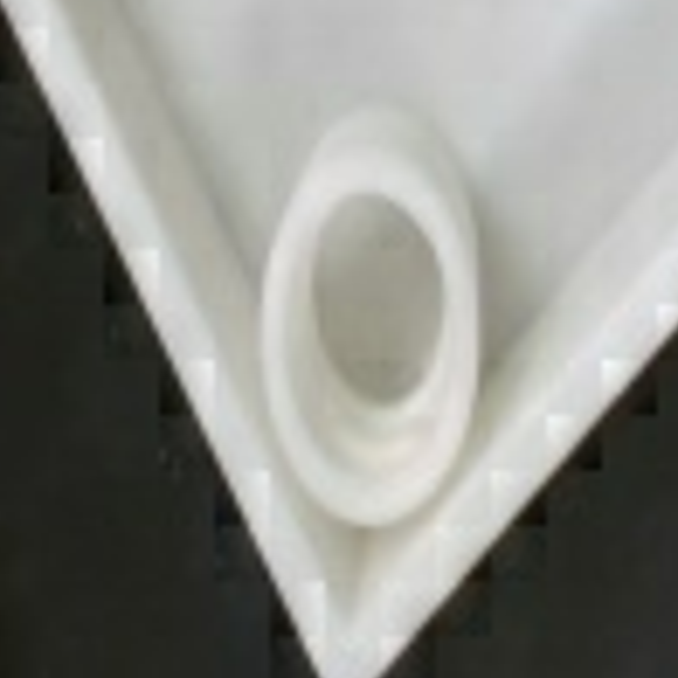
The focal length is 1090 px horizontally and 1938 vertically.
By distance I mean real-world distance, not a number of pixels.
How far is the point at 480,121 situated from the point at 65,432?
8.2 centimetres

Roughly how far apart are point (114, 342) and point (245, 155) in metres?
0.032

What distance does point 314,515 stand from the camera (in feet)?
0.556

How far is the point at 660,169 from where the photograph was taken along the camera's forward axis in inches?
7.01

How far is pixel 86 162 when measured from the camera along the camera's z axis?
0.161 meters

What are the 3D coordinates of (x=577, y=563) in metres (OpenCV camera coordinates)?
(0.042, 0.022, 0.192)

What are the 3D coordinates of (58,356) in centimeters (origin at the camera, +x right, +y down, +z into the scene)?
(-5.1, 0.2, 19.8)

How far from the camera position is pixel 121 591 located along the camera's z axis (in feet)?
0.668

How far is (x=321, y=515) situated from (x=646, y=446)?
58 millimetres

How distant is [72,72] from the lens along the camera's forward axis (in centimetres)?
15.9

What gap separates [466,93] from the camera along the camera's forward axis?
0.591ft

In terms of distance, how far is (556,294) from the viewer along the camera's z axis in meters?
0.183

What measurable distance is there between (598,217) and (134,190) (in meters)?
0.075

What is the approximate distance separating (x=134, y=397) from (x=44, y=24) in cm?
5.0

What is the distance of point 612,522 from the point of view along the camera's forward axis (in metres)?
0.190

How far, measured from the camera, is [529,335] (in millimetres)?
182

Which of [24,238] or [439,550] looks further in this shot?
[24,238]

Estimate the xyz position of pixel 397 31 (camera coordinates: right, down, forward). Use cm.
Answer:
(1.0, -2.8, 18.0)

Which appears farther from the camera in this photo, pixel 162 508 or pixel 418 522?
pixel 162 508

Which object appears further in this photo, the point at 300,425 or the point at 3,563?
the point at 3,563
